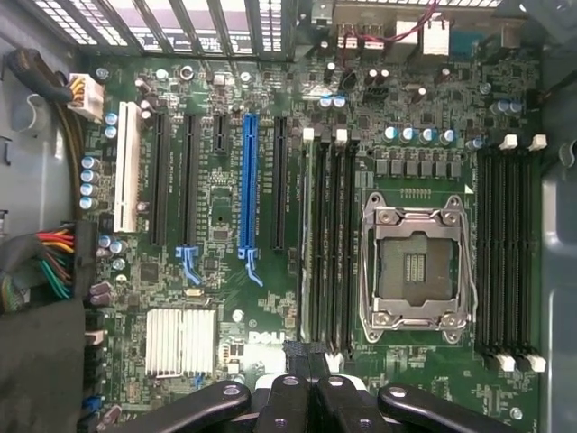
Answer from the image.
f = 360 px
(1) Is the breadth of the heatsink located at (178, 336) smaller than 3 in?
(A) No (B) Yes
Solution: (B)
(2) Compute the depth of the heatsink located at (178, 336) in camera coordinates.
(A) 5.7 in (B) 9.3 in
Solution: (B)
